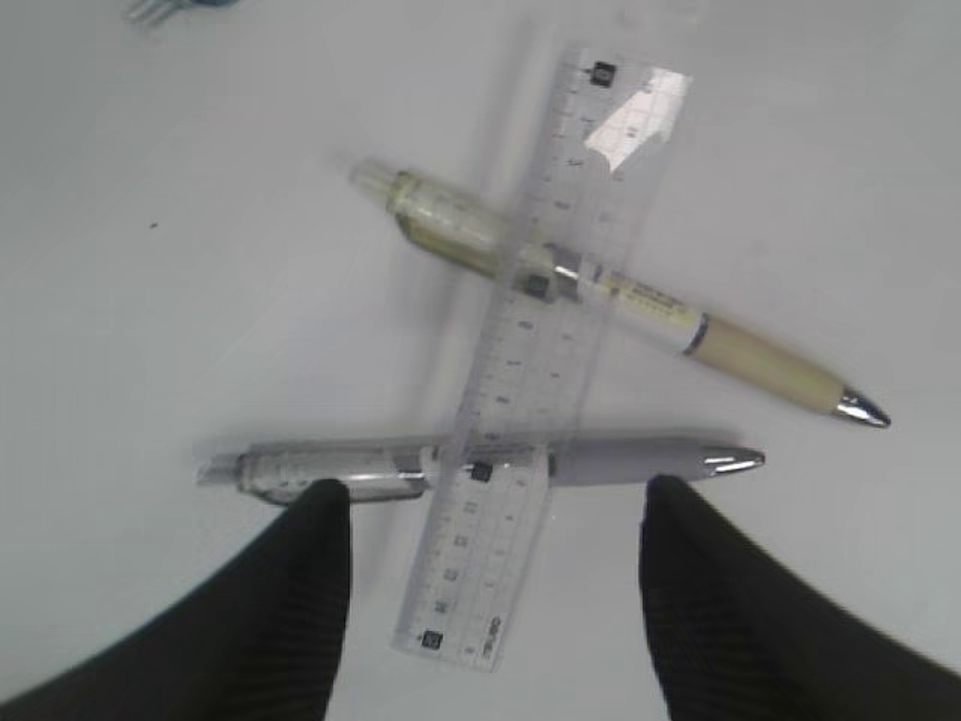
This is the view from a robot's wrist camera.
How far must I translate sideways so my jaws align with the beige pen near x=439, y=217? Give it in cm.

left 1.4cm

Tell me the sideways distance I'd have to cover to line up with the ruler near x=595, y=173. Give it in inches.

right 1.0in

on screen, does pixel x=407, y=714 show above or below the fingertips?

below

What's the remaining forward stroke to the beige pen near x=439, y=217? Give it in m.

0.082m

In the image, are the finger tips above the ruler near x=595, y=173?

no

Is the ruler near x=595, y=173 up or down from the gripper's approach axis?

up

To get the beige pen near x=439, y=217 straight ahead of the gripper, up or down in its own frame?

up

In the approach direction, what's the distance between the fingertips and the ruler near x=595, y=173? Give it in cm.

8.4cm

